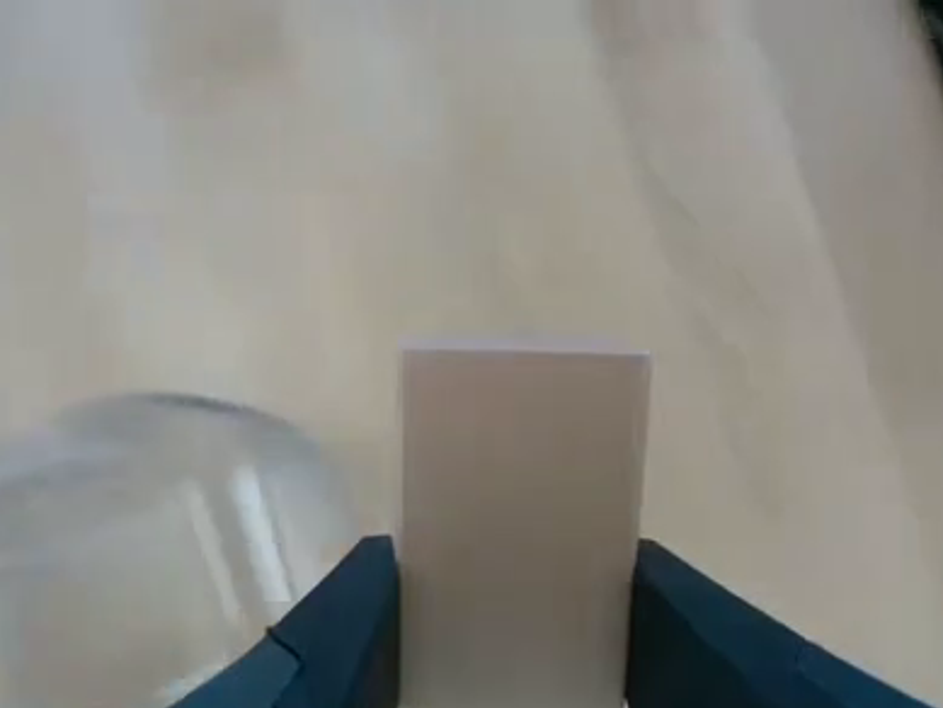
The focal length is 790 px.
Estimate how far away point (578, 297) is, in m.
0.267
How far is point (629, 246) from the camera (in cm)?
26.6
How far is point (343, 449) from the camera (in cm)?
27.0
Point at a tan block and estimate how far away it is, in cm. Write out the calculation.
Position in the image: (515, 558)
Edge pixels: (404, 573), (629, 580)
Apparent size = √((629 - 404)² + (580 - 573)²) = 225 px
Actual size ≈ 2.7 cm
Distance from the camera = focal length · actual size / apparent size = 790 · 2.7 / 225 = 9.5 cm
